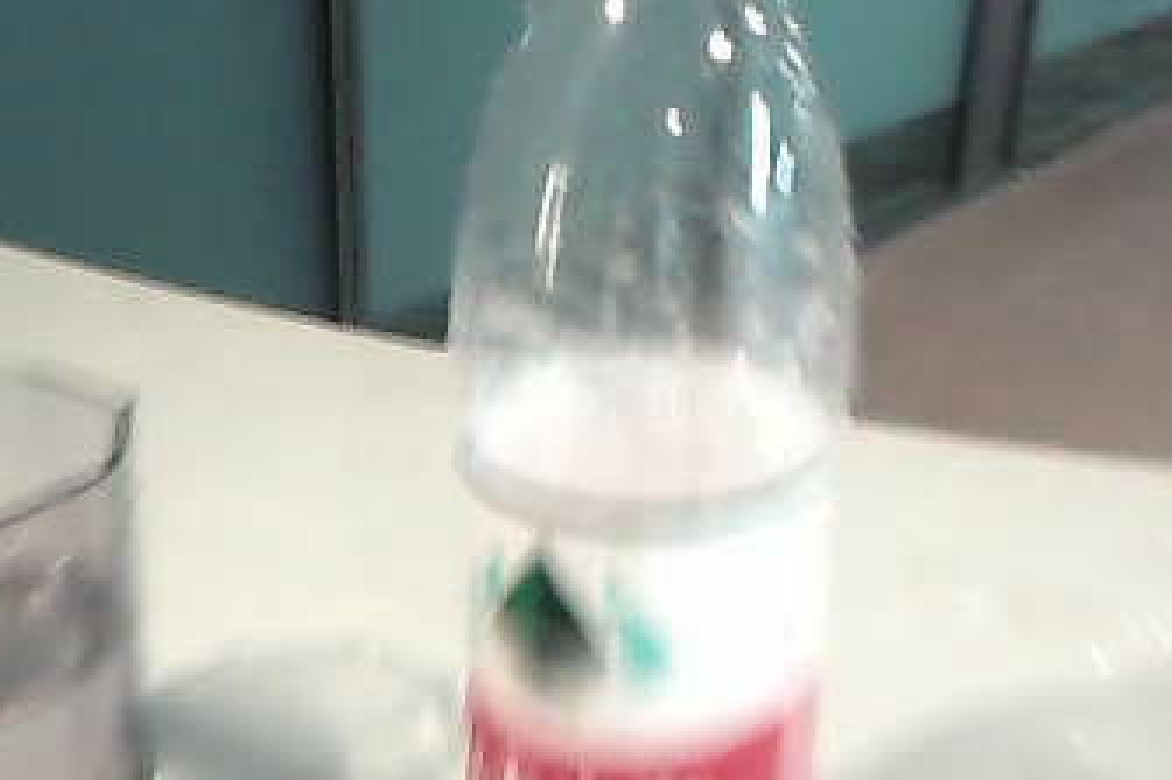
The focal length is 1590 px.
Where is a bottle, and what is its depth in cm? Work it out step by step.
Pixel: (655, 239)
Endpoints: (460, 372), (848, 372)
Size in pixels = 848 − 460 = 388 px
Actual size ≈ 5.7 cm
Depth = focal length × actual size / size in pixels = 1590 × 5.7 / 388 = 23.4 cm
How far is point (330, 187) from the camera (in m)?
2.06
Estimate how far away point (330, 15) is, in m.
1.98
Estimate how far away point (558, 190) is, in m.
0.22
